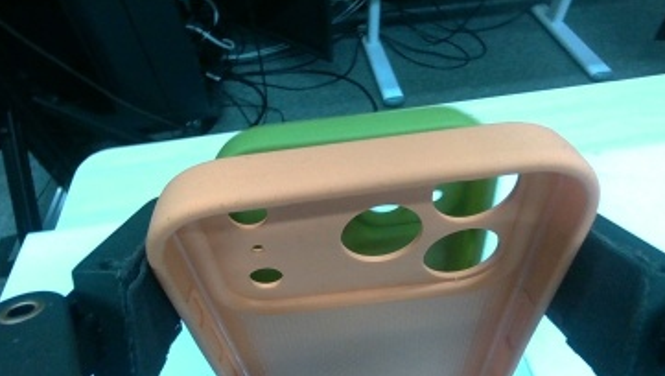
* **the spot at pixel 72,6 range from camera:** 95.4cm
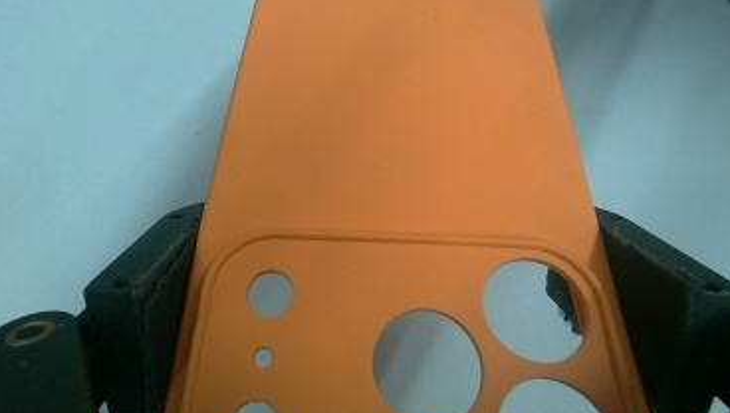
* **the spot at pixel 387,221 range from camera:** 7.4cm
